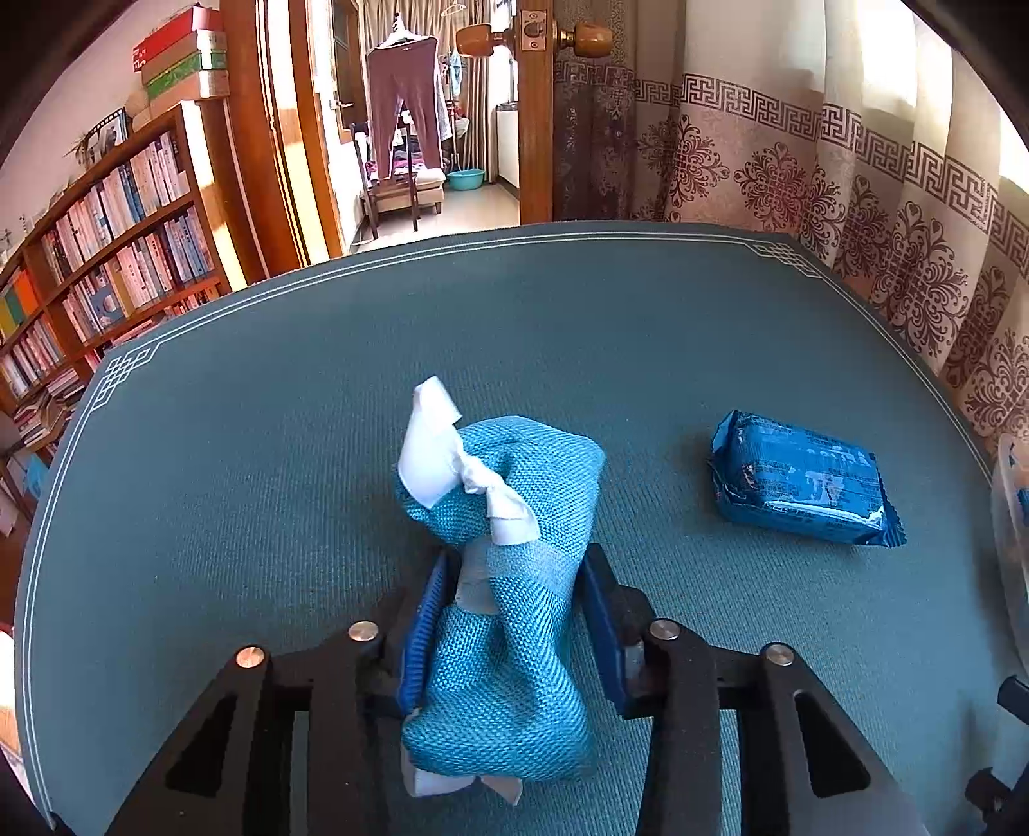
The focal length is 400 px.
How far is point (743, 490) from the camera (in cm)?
12.4
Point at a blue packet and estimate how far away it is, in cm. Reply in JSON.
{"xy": [784, 477], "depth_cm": 12.2}
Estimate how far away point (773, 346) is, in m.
0.21
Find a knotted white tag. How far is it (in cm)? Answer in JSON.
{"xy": [434, 462], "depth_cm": 10.2}
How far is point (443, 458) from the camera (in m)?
0.10
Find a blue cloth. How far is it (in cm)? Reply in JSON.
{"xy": [501, 709], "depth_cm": 7.0}
